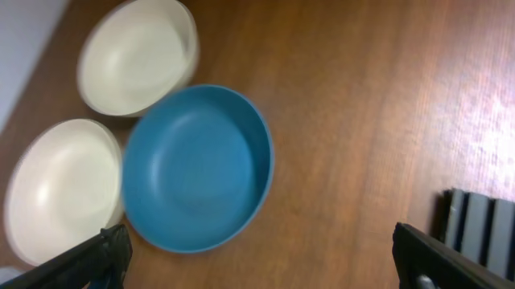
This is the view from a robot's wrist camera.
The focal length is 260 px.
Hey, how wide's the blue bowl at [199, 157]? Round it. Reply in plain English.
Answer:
The real width of the blue bowl at [199, 157] is roughly 19 centimetres.
